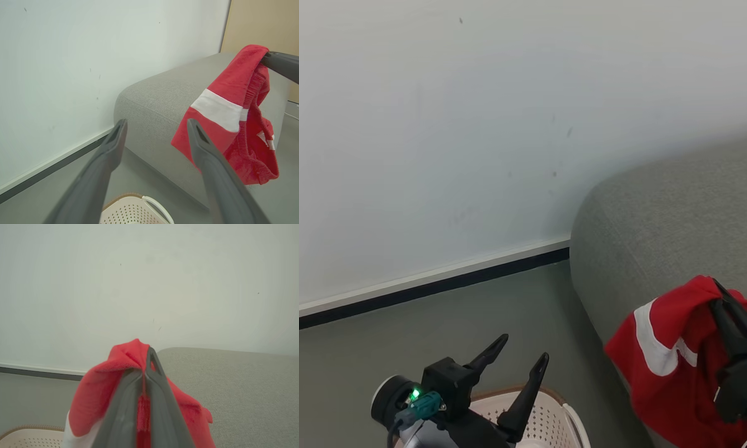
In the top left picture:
Q: Camera-to-light wooden panel at x=283, y=31 range? Use mm. Number only.
A: 1012
Q: So how far away from us is pixel x=83, y=117 in this picture? Use mm. Number only.
A: 679
Q: What's the camera's distance to pixel x=9, y=18? Use mm. Number only.
A: 409
Q: Distance of pixel x=167, y=40 from the lens? Use mm. Number only.
A: 893
Q: Need the camera-distance difference: pixel x=193, y=40 minus pixel x=104, y=76. Use mm. Number only.
A: 391
Q: camera to pixel x=173, y=47 distance pls
Use mm. Number only.
A: 950
Q: Distance of pixel x=101, y=112 from the lens? Use mm. Number only.
A: 744
Q: Please give distance of pixel x=9, y=18 from the light wooden panel at x=283, y=31. Use mm. Number only.
A: 1490
